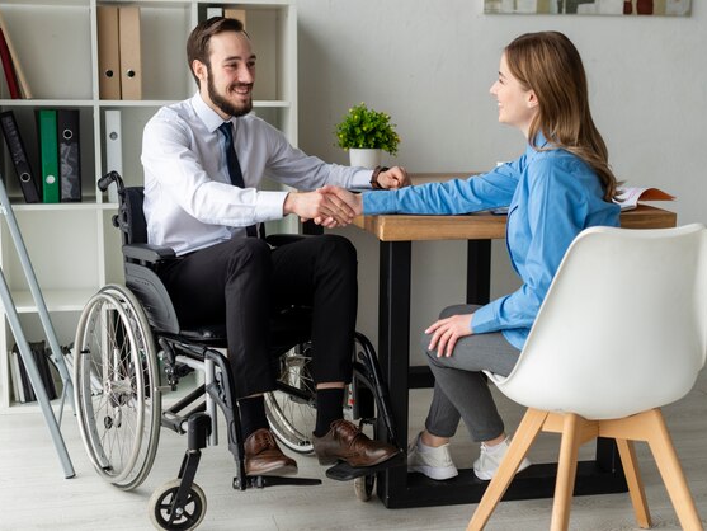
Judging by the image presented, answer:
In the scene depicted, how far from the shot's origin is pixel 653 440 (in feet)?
7.25

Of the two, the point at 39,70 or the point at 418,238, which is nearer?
the point at 418,238

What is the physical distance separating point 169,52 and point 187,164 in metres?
1.13

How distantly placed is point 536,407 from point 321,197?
692 millimetres

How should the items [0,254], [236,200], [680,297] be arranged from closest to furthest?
[680,297] < [236,200] < [0,254]

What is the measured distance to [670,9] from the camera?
393 centimetres

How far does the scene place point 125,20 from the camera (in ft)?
10.9

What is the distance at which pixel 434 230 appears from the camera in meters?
2.41

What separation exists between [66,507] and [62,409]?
557 mm

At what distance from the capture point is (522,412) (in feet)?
11.3

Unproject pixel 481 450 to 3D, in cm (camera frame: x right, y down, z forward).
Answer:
(32, 45, 266)

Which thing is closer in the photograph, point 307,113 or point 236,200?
point 236,200

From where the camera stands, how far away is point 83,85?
357 cm

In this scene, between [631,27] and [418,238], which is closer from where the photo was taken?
[418,238]

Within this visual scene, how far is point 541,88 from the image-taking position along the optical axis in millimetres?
2262

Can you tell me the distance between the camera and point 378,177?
2.92 metres

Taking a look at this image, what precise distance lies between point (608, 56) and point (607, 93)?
13 cm

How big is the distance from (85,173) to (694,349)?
7.12 ft

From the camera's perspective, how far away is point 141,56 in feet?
11.8

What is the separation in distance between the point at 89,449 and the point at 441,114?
1.71m

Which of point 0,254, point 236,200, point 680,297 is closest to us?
point 680,297

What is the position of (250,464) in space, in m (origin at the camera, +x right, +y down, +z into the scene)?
(-0.23, 0.44, 2.38)

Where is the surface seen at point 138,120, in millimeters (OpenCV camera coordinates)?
(-723, -490, 3659)
